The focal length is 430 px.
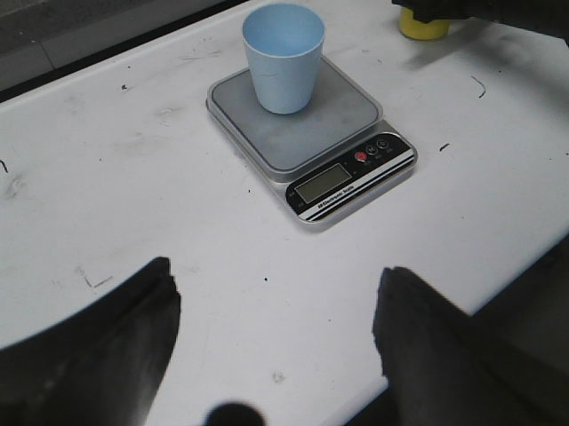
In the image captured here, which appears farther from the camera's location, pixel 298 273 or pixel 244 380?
pixel 298 273

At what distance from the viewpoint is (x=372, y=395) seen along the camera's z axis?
335 mm

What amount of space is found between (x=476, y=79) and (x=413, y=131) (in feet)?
0.400

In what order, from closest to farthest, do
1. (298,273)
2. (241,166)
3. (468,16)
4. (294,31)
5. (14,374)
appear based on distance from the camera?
(14,374) → (298,273) → (294,31) → (241,166) → (468,16)

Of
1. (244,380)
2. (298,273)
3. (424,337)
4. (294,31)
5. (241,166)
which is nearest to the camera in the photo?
(424,337)

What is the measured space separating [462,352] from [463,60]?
0.542m

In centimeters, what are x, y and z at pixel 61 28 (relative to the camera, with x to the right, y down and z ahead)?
(-25.1, -18.5, 49.3)

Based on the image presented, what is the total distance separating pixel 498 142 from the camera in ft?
1.555

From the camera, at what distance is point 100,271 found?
0.393m

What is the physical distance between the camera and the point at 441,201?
1.415 feet

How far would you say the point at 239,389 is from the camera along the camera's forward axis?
337mm

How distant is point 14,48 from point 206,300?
0.353 meters

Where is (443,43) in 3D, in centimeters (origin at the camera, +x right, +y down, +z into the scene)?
(20.3, -19.3, 56.6)

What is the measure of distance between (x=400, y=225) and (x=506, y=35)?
13.19 inches

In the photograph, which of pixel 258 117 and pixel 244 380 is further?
pixel 258 117

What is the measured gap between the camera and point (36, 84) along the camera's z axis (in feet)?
1.736

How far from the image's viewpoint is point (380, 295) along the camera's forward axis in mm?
114

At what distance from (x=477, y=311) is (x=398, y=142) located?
0.580ft

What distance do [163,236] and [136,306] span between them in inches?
13.23

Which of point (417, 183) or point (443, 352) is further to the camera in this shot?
point (417, 183)

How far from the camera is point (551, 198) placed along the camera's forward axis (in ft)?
1.422

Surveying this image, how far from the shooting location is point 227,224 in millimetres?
419

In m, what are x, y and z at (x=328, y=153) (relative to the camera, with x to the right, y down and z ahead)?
(0.042, -0.039, 0.425)
